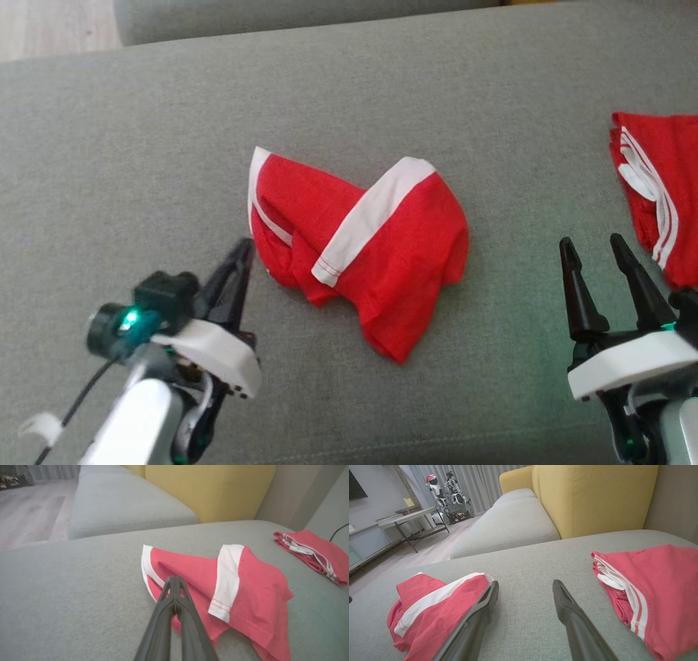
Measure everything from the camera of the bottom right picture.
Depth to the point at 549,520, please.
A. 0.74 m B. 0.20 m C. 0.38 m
A
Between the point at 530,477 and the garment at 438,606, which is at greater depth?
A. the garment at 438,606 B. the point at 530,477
B
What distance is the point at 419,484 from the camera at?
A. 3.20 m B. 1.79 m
A
